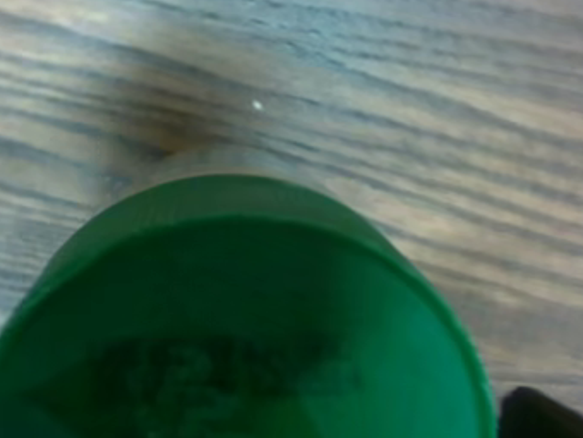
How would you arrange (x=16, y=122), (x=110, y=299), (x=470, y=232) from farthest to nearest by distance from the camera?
(x=470, y=232) > (x=16, y=122) > (x=110, y=299)

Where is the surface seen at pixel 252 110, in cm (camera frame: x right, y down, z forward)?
(-1.0, -2.8, 14.1)

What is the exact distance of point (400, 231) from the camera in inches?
6.05

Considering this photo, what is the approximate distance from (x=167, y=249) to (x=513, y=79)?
11.8 centimetres

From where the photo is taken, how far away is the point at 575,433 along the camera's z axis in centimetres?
7.9

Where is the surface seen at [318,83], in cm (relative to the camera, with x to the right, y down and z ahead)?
(0.6, -3.4, 14.2)

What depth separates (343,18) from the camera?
140 millimetres

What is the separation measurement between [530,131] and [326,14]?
6.3 centimetres

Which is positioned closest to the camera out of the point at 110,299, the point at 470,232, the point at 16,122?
the point at 110,299

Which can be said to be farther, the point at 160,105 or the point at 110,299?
the point at 160,105

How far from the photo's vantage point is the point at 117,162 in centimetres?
13.8

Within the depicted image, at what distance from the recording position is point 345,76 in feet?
0.469

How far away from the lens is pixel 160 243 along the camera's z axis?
0.065m

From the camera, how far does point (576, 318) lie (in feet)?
0.548

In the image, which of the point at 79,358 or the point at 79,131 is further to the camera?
the point at 79,131

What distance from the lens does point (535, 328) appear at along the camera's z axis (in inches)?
6.53

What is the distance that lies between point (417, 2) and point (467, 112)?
31 mm

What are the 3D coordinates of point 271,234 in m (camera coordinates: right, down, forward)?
(-0.003, 0.002, 0.067)

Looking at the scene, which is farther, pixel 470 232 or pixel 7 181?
pixel 470 232

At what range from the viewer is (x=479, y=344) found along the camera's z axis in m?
0.164

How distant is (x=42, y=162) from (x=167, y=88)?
3.7 cm

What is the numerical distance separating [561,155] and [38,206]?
13.9 centimetres
